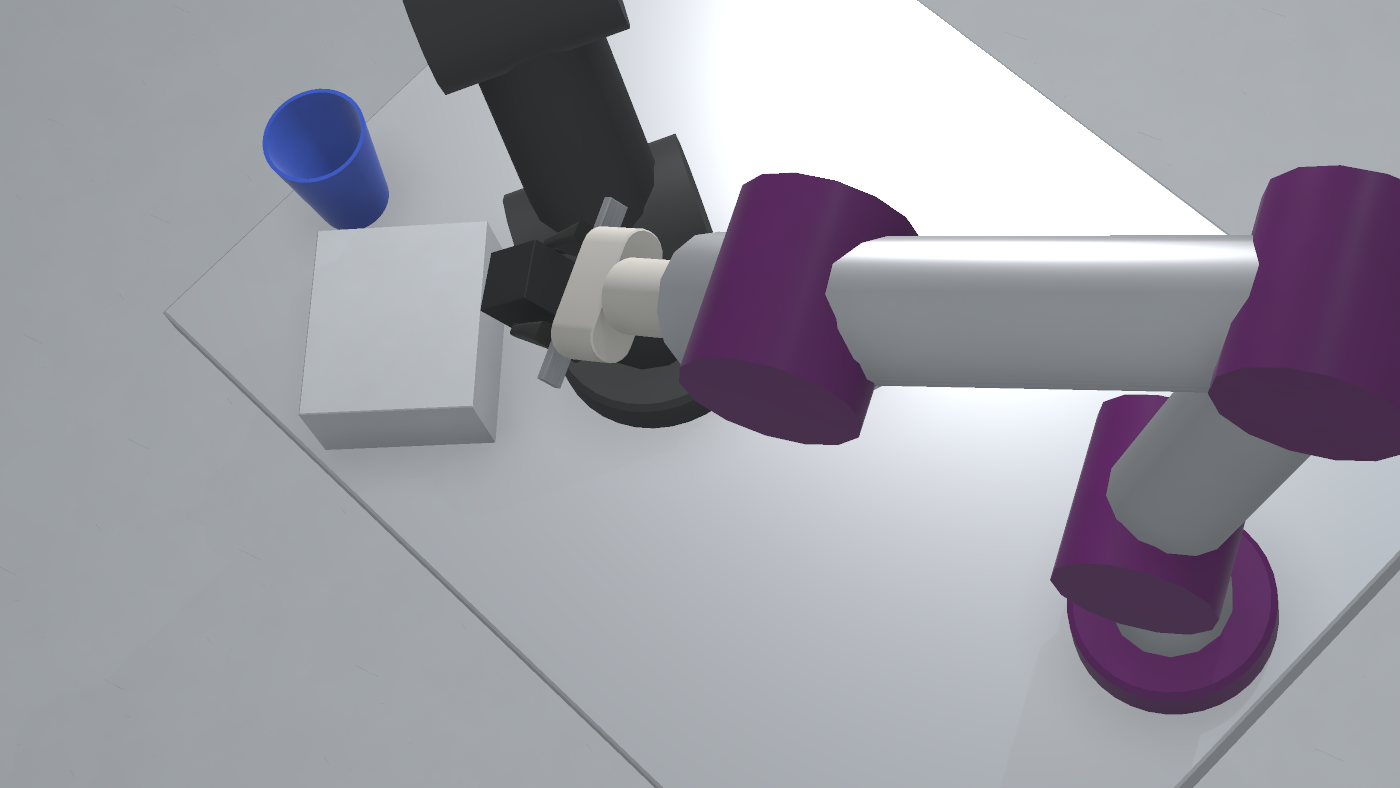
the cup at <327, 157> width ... 0.3 feet.
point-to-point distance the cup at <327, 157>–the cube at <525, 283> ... 1.6 feet.
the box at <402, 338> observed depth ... 6.7 feet.
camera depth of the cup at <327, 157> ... 7.1 feet.
